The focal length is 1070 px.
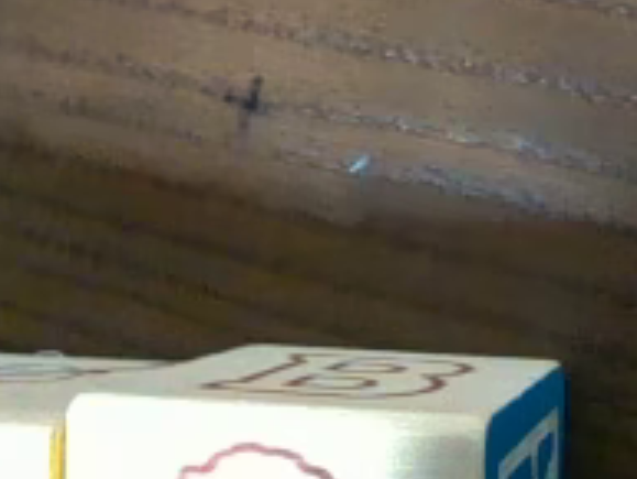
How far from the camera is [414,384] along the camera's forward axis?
8.4 centimetres

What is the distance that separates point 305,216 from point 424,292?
14 millimetres

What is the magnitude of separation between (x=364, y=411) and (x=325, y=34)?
43mm

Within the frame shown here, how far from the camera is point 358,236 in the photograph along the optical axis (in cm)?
10.4

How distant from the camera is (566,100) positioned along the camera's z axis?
9.5 cm

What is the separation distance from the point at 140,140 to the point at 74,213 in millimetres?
10

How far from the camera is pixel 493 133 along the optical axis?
98 millimetres

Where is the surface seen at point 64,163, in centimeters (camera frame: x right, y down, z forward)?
(-2.4, -0.8, 11.6)

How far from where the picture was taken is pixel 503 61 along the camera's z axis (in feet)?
0.32

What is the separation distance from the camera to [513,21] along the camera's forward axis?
0.318 feet

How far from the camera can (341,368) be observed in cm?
9.2

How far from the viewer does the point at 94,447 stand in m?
0.08

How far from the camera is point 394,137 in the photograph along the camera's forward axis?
0.10 metres

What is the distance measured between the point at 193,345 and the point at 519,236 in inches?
1.36

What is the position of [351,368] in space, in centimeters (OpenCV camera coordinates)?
(0.3, 1.1, 9.2)

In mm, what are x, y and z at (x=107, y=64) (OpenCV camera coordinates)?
(-20, -17, 114)

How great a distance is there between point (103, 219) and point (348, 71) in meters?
0.03
